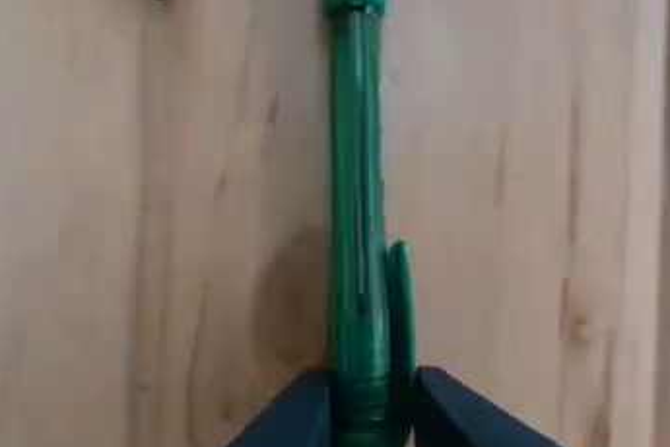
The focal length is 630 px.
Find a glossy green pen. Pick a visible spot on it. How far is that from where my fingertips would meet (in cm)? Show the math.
Where the fingertips would meet: at (379, 395), depth: about 10.9 cm
Glossy green pen: at (358, 269), depth: about 9.8 cm
Ahead = object depth - fingertip depth = 9.8 - 10.9 = -1.1 cm
Right of the fingertips: about -0.4 cm
Down from the fingertips: about -2.1 cm
Distance = sqrt(ahead^2 + right^2 + down^2) = sqrt((-1.1)^2 + (-0.4)^2 + (-2.1)^2) = 2.4 cm
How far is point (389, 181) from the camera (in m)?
0.110
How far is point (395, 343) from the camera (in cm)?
10.0
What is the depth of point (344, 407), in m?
0.096
